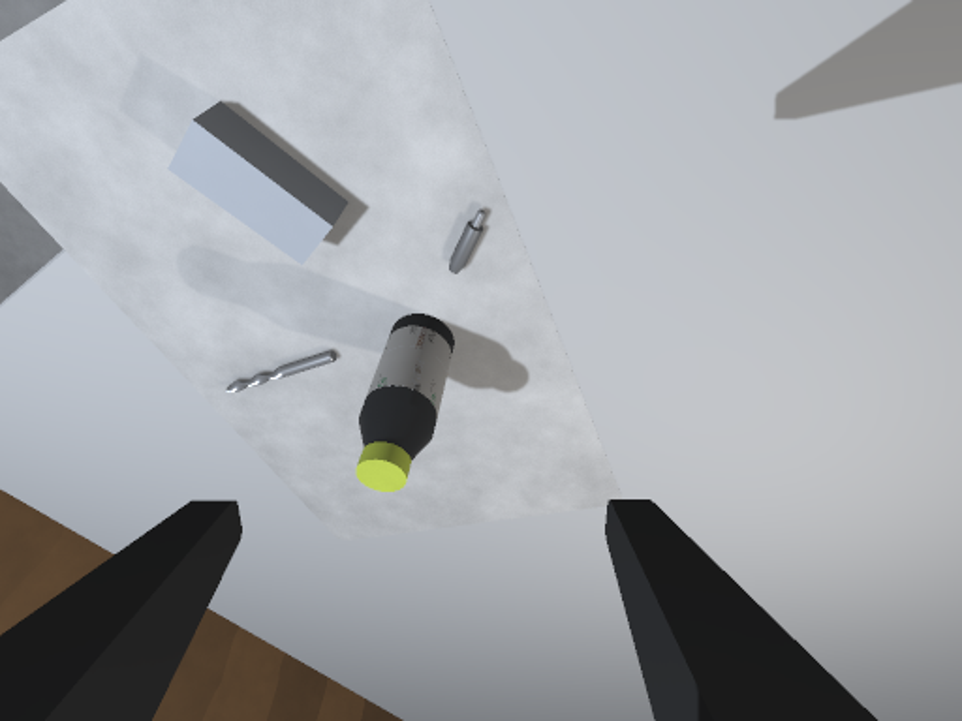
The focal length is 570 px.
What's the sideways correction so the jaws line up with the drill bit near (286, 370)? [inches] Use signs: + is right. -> -5.5
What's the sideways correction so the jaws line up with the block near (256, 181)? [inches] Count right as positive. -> -4.5
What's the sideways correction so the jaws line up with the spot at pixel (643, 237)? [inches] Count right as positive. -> +4.4
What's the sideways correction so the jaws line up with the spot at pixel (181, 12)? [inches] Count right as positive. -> -5.7
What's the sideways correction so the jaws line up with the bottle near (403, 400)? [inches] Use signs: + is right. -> -1.4
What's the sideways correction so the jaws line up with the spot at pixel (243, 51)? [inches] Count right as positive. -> -4.6
